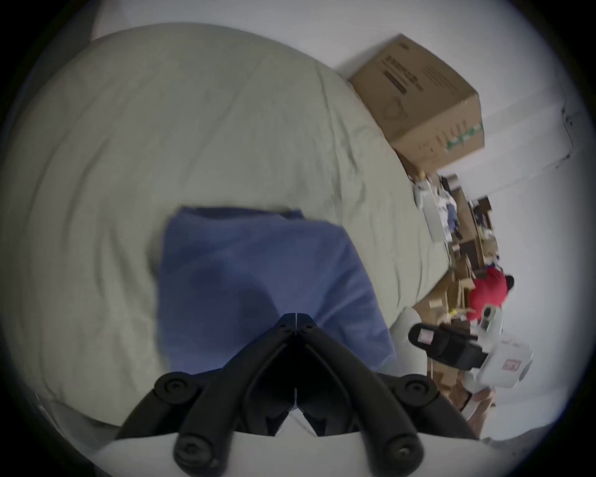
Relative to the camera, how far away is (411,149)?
652 mm

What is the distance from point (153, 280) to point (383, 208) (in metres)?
0.424

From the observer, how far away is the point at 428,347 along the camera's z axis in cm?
16.2

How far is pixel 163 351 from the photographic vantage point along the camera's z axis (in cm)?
10.3

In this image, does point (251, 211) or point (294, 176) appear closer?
point (251, 211)

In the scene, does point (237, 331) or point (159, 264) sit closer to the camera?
point (159, 264)

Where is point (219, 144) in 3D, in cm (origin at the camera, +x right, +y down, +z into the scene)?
(-9.8, -11.9, 18.7)

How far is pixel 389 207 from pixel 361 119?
0.375 metres

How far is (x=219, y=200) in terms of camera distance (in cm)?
17.1

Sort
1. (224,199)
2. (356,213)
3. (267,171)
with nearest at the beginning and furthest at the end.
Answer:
(224,199) < (267,171) < (356,213)

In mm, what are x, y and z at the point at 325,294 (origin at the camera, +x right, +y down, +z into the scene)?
(35, 70, 213)

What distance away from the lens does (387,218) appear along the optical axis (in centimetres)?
37.3

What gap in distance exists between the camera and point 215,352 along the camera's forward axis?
12.9 centimetres

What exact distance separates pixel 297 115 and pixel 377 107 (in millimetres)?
649

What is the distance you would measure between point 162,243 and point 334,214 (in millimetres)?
225

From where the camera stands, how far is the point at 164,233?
0.131 metres

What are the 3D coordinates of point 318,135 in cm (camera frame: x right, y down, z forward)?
(4.0, -20.5, 30.9)

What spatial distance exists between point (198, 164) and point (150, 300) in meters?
0.148

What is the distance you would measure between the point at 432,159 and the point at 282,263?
3.372 ft

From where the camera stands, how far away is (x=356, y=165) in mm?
356

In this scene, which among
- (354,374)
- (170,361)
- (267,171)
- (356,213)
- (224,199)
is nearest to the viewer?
(354,374)

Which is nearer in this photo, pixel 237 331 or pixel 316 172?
pixel 237 331

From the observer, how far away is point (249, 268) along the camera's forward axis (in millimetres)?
176
